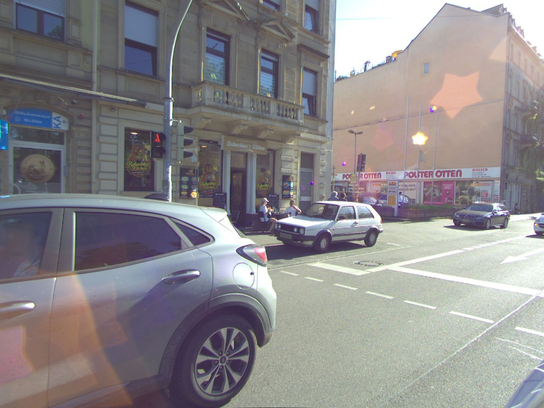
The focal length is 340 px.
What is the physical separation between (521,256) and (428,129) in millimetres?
33376

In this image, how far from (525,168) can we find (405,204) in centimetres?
2410

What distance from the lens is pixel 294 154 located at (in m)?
14.6

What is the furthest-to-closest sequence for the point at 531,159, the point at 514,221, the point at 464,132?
the point at 531,159, the point at 464,132, the point at 514,221

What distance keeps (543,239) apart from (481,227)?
5104mm

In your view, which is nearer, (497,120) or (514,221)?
(514,221)

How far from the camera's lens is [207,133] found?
38.3 feet

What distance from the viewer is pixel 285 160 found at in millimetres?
14048

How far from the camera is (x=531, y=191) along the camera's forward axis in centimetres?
3979

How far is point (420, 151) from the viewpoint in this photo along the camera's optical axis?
40.1 metres

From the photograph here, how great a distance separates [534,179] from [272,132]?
1618 inches

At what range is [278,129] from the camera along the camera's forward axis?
44.3 feet

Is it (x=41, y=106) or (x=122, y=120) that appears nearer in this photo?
(x=41, y=106)

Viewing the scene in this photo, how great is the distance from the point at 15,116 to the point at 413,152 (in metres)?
40.3

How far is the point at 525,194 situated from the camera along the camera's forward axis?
3792cm

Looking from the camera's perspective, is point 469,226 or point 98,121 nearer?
point 98,121

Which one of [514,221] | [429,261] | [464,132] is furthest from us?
[464,132]

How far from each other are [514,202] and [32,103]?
4266 centimetres

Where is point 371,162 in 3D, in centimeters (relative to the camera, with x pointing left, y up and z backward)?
(-1368, 558, -4619)

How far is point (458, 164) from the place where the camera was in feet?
119

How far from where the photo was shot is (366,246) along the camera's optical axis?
1078cm

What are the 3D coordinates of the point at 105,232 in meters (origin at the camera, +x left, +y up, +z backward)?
(1.08, -0.18, -2.19)

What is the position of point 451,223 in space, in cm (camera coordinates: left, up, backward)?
(-1074, -113, -2018)
